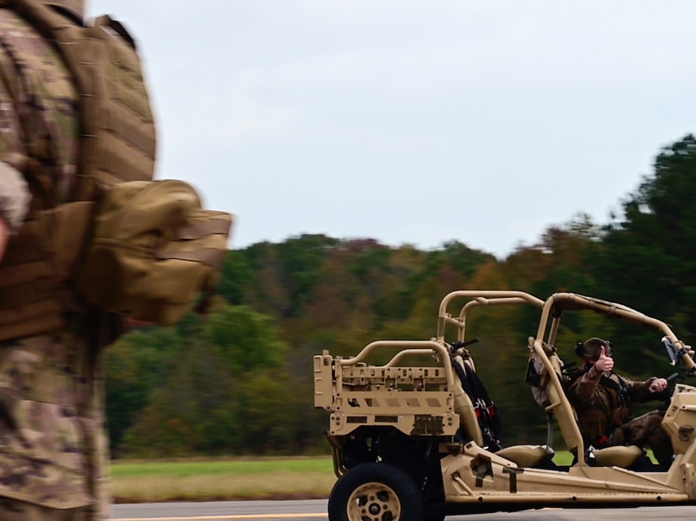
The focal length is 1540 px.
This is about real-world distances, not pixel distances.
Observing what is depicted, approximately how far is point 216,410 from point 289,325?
56.3ft

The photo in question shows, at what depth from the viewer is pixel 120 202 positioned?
2301mm

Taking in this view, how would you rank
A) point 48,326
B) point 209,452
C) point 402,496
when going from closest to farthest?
point 48,326
point 402,496
point 209,452

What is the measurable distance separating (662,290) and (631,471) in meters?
49.0

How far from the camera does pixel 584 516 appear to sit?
15.1 metres

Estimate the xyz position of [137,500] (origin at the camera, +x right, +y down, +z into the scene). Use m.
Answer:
(-2.73, 3.13, 19.96)

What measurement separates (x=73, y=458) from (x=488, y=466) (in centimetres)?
963

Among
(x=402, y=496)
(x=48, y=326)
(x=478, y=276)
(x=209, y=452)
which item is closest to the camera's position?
(x=48, y=326)

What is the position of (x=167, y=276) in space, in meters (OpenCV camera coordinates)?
(-0.27, 0.02, 2.32)

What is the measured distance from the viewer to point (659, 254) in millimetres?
59750

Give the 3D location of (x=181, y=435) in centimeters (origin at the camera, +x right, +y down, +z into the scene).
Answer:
(-642, 679, 5939)

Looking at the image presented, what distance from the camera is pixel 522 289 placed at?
2671 inches

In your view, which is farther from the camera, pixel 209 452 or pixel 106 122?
pixel 209 452

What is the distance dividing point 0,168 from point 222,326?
68.3m

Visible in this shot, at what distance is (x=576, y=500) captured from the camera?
11734mm

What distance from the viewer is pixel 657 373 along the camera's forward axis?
4841 centimetres

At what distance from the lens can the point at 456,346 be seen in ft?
39.7

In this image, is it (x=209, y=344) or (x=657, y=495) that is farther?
(x=209, y=344)

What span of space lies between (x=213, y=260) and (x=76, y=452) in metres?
0.36

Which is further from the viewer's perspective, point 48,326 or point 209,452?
point 209,452

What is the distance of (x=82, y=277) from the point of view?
2278 millimetres

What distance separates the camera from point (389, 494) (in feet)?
37.4

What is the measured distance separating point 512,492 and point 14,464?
9725 mm
